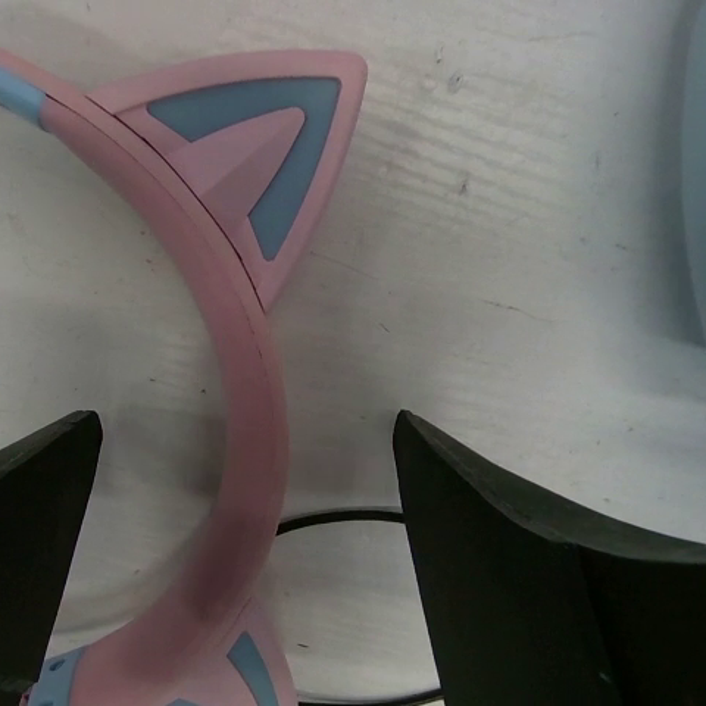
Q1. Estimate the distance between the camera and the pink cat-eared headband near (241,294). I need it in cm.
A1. Around 11.4 cm.

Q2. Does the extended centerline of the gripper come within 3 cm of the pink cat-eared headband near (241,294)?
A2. No.

